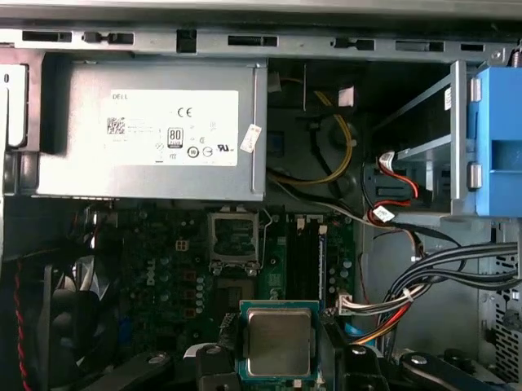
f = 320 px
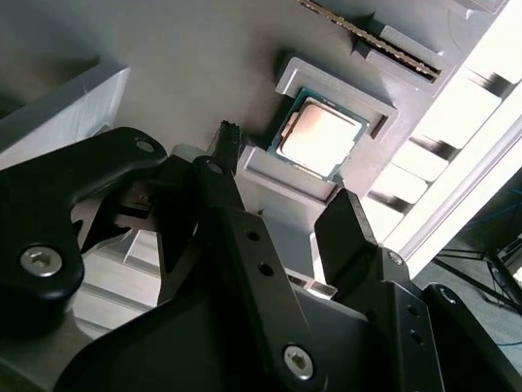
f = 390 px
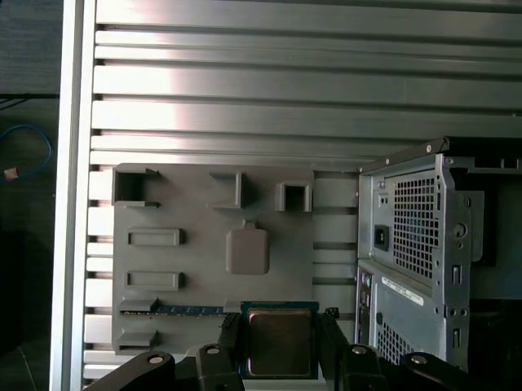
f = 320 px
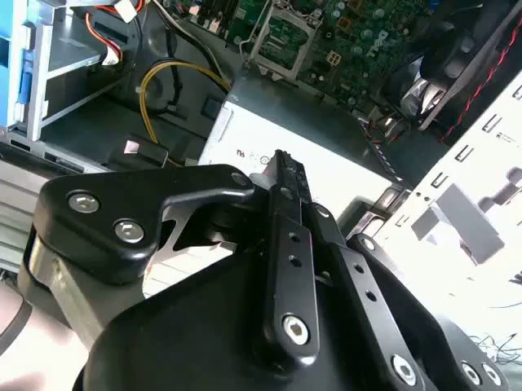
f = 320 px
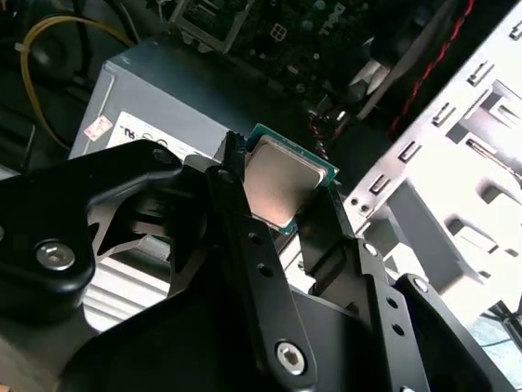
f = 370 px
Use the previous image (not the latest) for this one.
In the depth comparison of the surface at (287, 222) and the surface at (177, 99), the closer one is the surface at (287, 222).
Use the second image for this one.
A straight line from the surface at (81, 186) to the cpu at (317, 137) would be 12.4cm long.
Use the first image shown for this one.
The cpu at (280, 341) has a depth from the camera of 14.9cm.
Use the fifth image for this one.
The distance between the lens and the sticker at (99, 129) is 19.1cm.
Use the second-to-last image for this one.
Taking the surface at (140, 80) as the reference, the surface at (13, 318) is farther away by 6.4cm.
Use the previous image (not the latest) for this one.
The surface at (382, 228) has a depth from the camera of 23.4cm.
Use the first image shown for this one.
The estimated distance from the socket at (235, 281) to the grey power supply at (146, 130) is 18.6cm.
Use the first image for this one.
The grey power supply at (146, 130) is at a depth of 18.3cm.
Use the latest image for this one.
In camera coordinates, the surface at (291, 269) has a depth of 22.3cm.
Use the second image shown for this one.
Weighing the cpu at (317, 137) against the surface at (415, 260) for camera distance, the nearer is the cpu at (317, 137).
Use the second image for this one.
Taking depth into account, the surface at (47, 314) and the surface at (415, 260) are 23.4cm apart.
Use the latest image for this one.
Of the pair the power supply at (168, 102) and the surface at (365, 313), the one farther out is the power supply at (168, 102).
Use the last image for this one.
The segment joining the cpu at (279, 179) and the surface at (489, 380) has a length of 9.3cm.
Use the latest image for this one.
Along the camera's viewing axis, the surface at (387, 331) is 8.4cm out.
